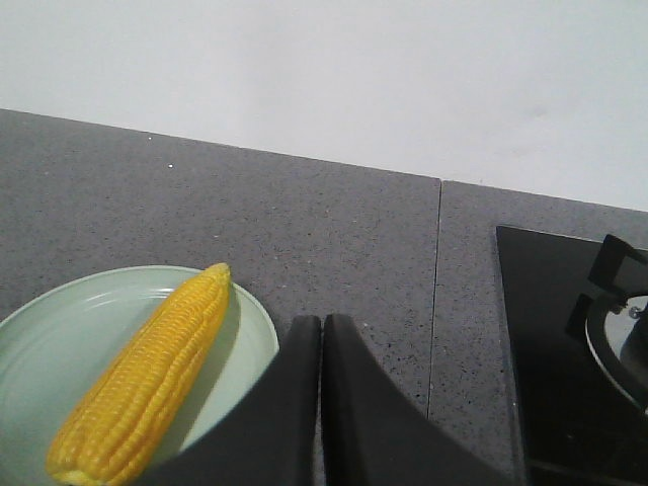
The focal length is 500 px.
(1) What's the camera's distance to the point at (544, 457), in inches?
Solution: 12.4 in
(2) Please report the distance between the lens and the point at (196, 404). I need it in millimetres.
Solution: 327 mm
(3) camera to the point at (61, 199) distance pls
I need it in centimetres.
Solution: 54.5 cm
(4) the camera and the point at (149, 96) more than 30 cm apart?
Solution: yes
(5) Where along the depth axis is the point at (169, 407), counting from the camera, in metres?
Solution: 0.289 m
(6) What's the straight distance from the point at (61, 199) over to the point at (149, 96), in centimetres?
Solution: 20.5 cm
